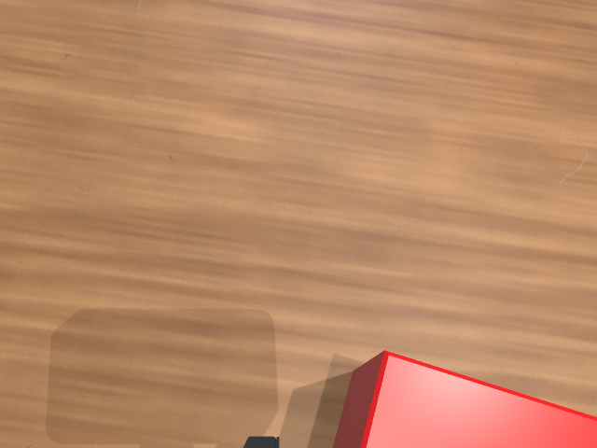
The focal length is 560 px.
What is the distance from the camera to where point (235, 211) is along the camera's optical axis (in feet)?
0.76

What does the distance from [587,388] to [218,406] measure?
0.14 meters

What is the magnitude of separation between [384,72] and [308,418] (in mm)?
156

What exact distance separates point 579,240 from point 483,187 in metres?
0.04

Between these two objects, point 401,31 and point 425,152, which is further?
point 401,31

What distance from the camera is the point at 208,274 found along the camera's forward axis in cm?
22.3

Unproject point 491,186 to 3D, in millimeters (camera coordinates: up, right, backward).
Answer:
(16, 83, -242)

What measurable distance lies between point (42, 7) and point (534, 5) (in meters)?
0.24

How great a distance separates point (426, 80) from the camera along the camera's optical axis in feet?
0.85

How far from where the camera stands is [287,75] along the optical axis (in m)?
0.26

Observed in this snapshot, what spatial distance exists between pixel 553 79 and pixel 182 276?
0.19 meters

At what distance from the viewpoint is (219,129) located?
245 millimetres

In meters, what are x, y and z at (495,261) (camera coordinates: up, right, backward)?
(-0.016, 0.081, -0.230)

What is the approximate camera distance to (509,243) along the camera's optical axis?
0.23 metres

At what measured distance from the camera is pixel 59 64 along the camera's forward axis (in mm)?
252

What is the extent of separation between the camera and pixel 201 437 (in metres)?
0.20

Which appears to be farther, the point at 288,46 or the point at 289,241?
the point at 288,46

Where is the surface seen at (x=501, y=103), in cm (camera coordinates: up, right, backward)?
(5.6, 9.3, -25.7)

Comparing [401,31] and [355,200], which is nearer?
[355,200]

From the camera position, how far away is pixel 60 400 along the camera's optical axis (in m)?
0.20

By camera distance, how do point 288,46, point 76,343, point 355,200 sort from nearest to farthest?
point 76,343 < point 355,200 < point 288,46

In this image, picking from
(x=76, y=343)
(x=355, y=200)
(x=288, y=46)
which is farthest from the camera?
(x=288, y=46)

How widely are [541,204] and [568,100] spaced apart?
5.7cm
